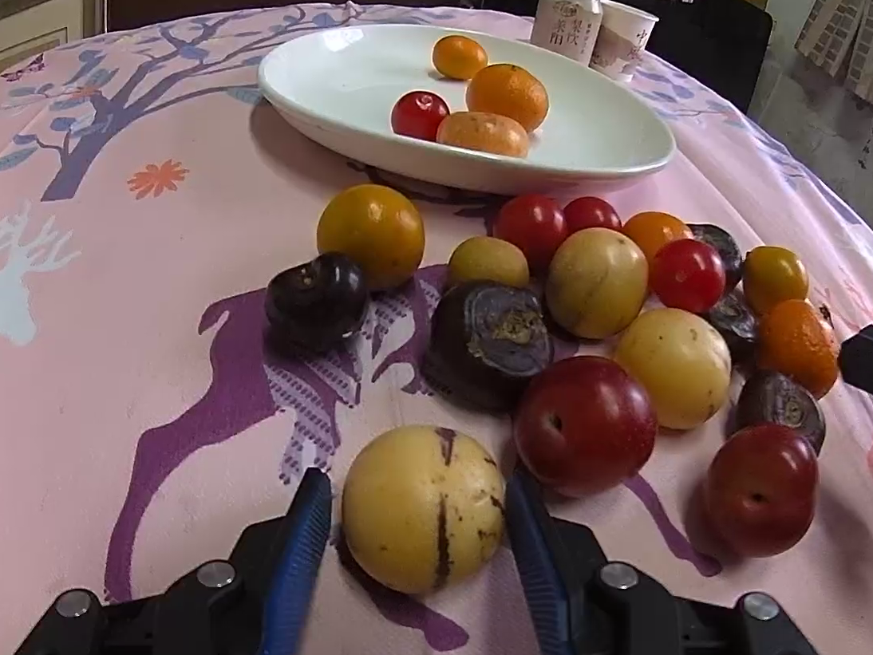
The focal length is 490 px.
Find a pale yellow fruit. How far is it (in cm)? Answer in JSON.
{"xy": [424, 509], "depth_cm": 10.0}
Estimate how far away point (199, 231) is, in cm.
18.7
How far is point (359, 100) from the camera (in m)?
0.279
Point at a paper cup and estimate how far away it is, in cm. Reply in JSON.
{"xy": [623, 38], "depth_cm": 39.3}
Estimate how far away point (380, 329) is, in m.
0.167
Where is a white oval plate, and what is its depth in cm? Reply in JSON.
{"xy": [346, 69], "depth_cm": 30.0}
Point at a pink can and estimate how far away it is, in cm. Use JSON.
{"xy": [567, 14], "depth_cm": 36.5}
